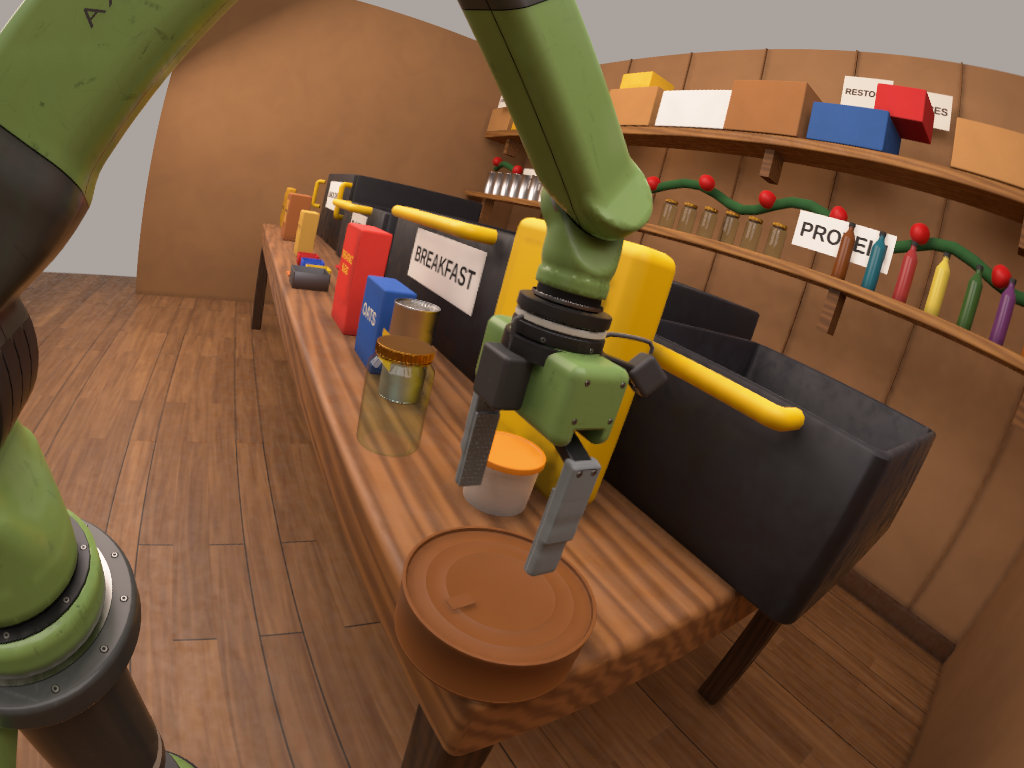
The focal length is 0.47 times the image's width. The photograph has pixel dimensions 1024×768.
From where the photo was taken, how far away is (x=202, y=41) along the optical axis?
275.2cm

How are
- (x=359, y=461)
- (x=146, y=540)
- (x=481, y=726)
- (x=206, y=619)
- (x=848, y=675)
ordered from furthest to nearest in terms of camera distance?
1. (x=848, y=675)
2. (x=146, y=540)
3. (x=206, y=619)
4. (x=359, y=461)
5. (x=481, y=726)

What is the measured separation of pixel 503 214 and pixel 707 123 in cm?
293.9

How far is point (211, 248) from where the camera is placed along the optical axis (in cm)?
360.5

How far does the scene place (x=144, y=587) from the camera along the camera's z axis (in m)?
1.062

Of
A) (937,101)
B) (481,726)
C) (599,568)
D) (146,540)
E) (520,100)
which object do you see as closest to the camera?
(520,100)

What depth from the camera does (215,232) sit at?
140.51 inches

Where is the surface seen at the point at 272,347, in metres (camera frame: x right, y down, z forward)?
(-1.708, -0.260, 3.139)

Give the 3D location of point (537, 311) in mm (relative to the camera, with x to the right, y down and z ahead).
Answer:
(15, -44, 288)

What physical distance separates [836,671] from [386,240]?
89.26 inches

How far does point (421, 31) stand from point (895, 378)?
4.709 m

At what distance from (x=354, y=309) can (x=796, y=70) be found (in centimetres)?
313.6

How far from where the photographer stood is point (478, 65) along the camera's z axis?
409.8 centimetres

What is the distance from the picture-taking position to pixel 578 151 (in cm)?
23.9

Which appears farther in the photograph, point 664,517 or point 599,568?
point 664,517

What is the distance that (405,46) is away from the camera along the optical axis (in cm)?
367.8

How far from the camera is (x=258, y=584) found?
50.22 inches

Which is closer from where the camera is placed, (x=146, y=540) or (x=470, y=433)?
(x=470, y=433)

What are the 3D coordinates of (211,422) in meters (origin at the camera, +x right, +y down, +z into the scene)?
(-1.461, 0.187, 2.023)

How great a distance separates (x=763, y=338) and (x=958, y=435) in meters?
1.318

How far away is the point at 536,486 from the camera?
693mm

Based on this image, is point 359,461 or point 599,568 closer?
point 599,568

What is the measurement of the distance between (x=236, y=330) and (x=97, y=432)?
5.849 ft
